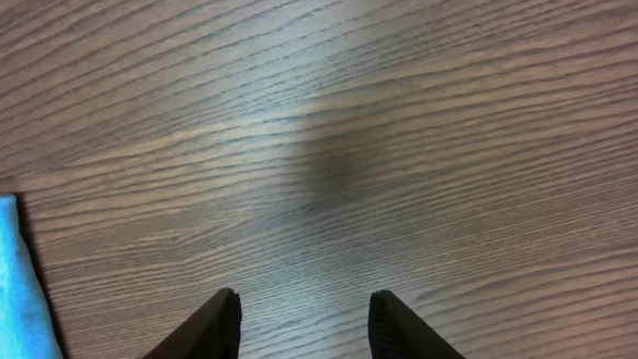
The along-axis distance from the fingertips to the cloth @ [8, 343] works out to 12 cm.
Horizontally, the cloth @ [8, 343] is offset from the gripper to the left.
